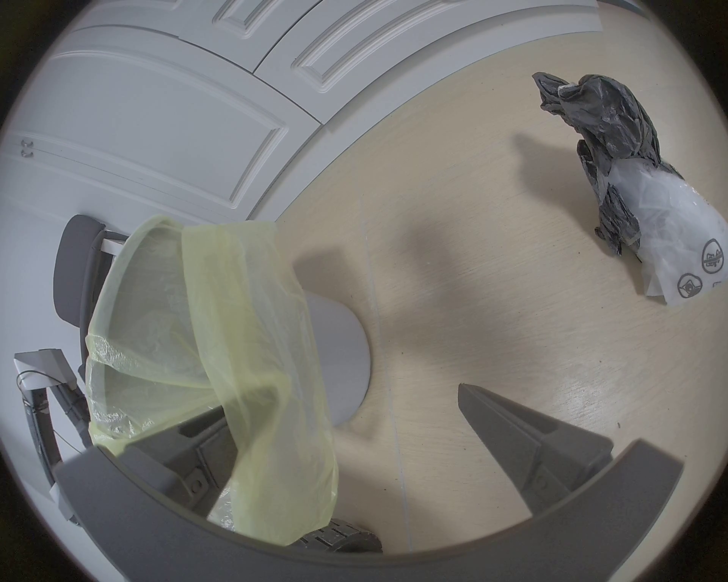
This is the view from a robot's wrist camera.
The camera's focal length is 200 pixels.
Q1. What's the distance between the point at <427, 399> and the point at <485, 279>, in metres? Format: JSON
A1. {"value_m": 0.130}

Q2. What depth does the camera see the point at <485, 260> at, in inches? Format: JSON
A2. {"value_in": 6.7}

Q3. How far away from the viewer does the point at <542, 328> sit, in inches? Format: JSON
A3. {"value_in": 5.0}

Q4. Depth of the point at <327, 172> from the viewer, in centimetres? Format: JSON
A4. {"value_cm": 44.2}

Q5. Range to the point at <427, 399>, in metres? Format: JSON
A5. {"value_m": 0.176}

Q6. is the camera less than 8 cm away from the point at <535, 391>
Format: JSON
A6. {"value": false}

